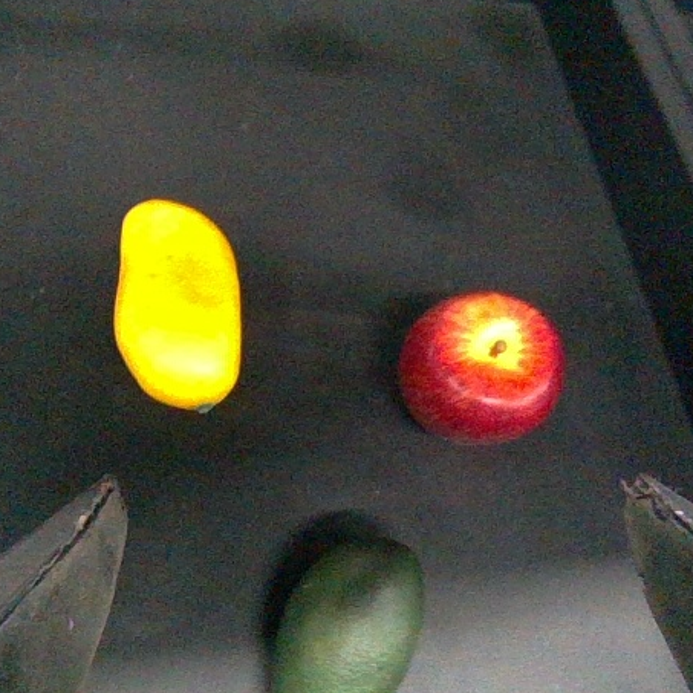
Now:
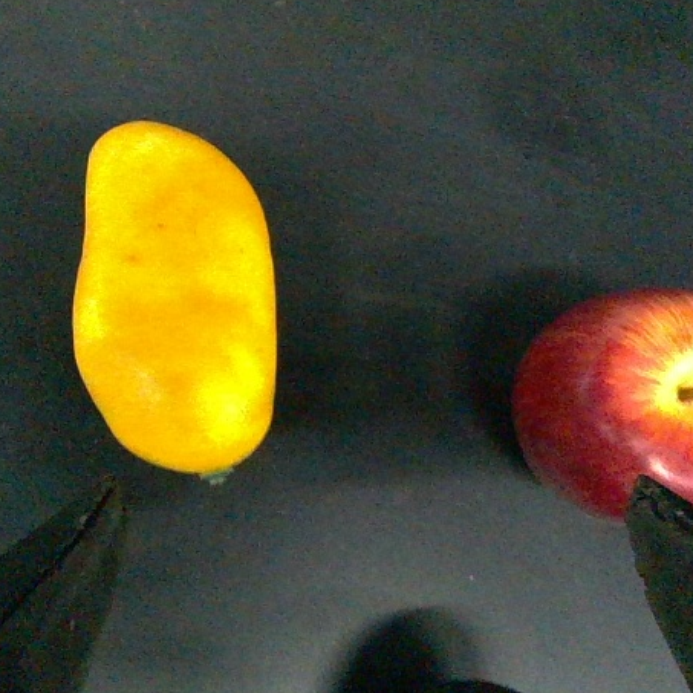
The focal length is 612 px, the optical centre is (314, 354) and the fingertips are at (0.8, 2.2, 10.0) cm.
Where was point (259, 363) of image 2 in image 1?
[228, 335]
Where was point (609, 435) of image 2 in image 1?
[442, 374]
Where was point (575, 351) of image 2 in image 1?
[425, 327]
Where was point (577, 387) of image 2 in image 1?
[425, 348]
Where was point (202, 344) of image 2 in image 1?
[193, 324]
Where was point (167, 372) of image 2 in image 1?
[171, 340]
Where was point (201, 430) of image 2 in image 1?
[193, 373]
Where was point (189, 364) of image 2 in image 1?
[185, 335]
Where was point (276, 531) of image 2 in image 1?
[244, 458]
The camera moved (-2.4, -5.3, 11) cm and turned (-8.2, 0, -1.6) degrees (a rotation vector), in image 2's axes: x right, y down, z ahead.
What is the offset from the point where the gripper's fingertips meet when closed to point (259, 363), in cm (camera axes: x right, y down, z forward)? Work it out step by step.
In image 1: (228, 335)
Lens distortion: small
With the camera's turn undone = (228, 335) rotated by (8.2, 0, 1.6) degrees = (229, 244)
Disparity in y = 244 - 363 = -119 px
Pixels from centre = 244 - 354 = -110 px
Depth = (focal length * move down - pixels from centre * move ahead) / disparity = (612 * (-5.3) - (-110) * 11) / (-119) = (-3243.6 - (-1210)) / (-119) = -2033.6 / (-119) = 17.1 cm
Right of the camera = (x - centre x) * depth / focal length = (259 - 314) * 17.1 / 612 = -1.5 cm
Down from the camera = (y - centre y) * depth / focal length = (363 - 354) * 17.1 / 612 = 0.3 cm
From the fingertips = (right, down, depth) - fingertips = (-1.5, 0.3, 17.1) - (0.8, 2.2, 10.0) = (-2.3, -1.9, 7.1) cm
Would closing now pinch that exact spot? no
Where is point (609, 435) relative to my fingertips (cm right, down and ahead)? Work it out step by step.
In image 1: (442, 374)
Lens distortion: small
With the camera's turn undone = (442, 374) rotated by (8.2, 0, 1.6) degrees = (443, 290)
Disparity in x = 443 - 609 = -166 px
Pixels from centre = 443 - 314 = 129 px
Depth = (focal length * move right - pixels from centre * move ahead) / disparity = (612 * (-2.4) - 129 * 11) / (-166) = (-1468.8 - 1419) / (-166) = -2887.8 / (-166) = 17.4 cm
Right of the camera = (x - centre x) * depth / focal length = (609 - 314) * 17.4 / 612 = 8.4 cm
Down from the camera = (y - centre y) * depth / focal length = (435 - 354) * 17.4 / 612 = 2.3 cm
From the fingertips = (right, down, depth) - fingertips = (8.4, 2.3, 17.4) - (0.8, 2.2, 10.0) = (7.6, 0.1, 7.4) cm
Would closing now pinch that exact spot? no
